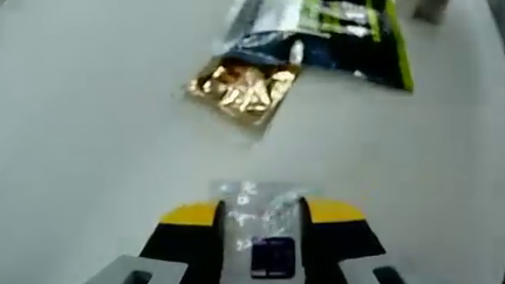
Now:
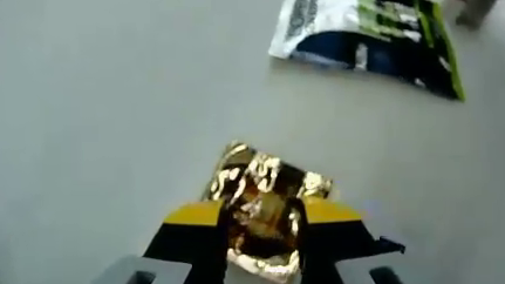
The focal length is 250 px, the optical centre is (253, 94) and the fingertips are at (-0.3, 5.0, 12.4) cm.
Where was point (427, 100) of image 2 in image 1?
[377, 92]
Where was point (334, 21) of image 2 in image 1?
[273, 22]
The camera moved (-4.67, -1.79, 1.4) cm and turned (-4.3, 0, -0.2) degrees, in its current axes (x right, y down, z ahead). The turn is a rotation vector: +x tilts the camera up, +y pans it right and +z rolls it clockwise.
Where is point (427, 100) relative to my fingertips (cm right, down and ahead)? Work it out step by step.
Same point in image 1: (377, 92)
Lens distortion: too large to triangulate
Depth by eye ≈ 14.7 cm
Right of the camera ≈ 12.5 cm
Down from the camera ≈ 0.4 cm
From the fingertips = (right, down, depth) - fingertips = (12.5, 0.4, 14.7) - (-0.3, 5.0, 12.4) = (12.8, -4.6, 2.3) cm
Between the fingers? no
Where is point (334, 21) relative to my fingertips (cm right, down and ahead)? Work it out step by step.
Same point in image 1: (273, 22)
Lens distortion: too large to triangulate
Depth by eye ≈ 18.8 cm
Right of the camera ≈ 6.6 cm
Down from the camera ≈ -5.8 cm
From the fingertips = (right, down, depth) - fingertips = (6.6, -5.8, 18.8) - (-0.3, 5.0, 12.4) = (6.9, -10.8, 6.4) cm
Between the fingers? no
